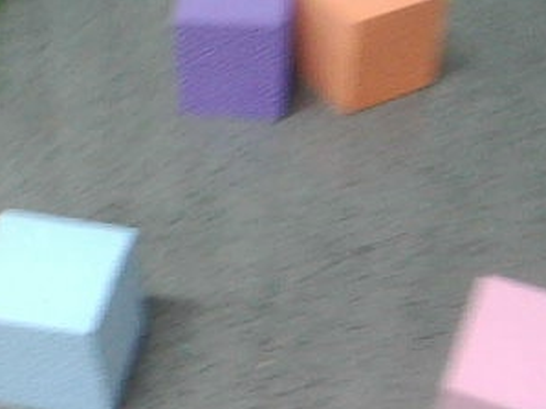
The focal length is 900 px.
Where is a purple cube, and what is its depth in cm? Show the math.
Position in the image: (233, 10)
Edge pixels: (176, 41), (291, 43)
Size in the image = √((291 − 176)² + (43 − 41)²) = 115 px
Actual size ≈ 6.2 cm
Distance from the camera = focal length × actual size / size in the image = 900 × 6.2 / 115 = 48.5 cm
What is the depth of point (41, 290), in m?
0.353
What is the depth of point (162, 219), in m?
0.464
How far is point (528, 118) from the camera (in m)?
0.503
